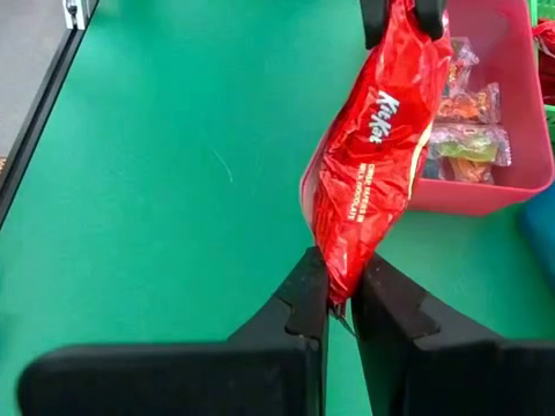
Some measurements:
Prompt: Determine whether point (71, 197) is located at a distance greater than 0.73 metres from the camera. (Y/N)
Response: N

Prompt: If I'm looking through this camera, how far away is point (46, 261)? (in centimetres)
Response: 30.7 centimetres

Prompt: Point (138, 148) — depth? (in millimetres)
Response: 344 millimetres

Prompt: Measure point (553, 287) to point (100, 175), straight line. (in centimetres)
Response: 37.7 centimetres

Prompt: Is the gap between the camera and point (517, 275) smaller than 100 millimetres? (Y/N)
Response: N

